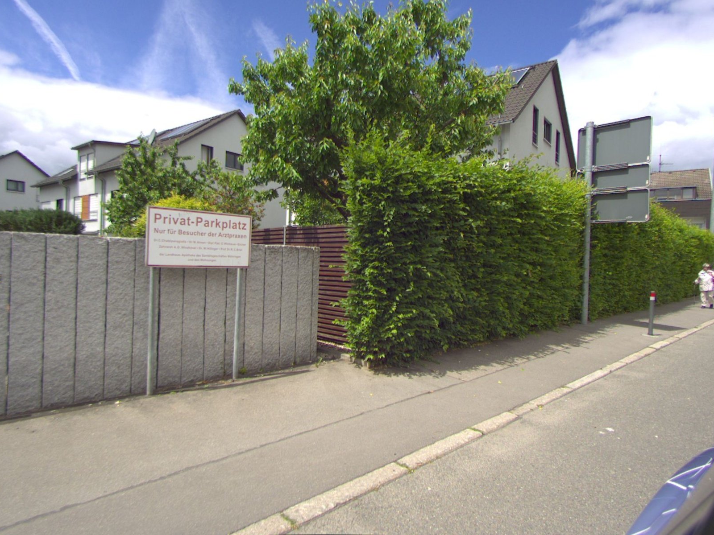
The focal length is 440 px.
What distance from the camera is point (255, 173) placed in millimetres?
8167

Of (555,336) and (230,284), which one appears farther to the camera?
(555,336)

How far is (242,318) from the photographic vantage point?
5369mm

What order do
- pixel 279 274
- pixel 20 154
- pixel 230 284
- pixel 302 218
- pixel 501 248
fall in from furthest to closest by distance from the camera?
pixel 20 154 > pixel 302 218 > pixel 501 248 > pixel 279 274 > pixel 230 284

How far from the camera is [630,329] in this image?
10.3 meters

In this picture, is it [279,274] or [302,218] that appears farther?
[302,218]

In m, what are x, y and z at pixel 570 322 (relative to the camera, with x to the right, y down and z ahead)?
(4.86, 1.21, 10.52)

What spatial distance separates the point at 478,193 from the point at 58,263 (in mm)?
5576

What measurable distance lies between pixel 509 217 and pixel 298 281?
3.83m

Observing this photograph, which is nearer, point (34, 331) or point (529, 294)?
point (34, 331)

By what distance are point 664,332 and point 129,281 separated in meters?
10.8

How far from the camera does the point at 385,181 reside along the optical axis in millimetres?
5648

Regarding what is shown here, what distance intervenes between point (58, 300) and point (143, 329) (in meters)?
0.85

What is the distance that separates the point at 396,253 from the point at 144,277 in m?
3.06

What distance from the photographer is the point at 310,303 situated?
743cm

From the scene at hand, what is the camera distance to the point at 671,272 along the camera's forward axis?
54.0 ft

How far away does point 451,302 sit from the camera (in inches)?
262

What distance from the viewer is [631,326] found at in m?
10.8

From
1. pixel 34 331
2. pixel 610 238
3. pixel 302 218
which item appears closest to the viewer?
pixel 34 331

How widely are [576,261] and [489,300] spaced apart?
4.17 meters

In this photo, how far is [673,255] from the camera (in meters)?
15.9

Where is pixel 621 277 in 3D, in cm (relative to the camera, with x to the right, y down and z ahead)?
(719, 28, 1263)

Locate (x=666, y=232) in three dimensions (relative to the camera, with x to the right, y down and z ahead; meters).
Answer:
(9.59, -1.05, 14.49)
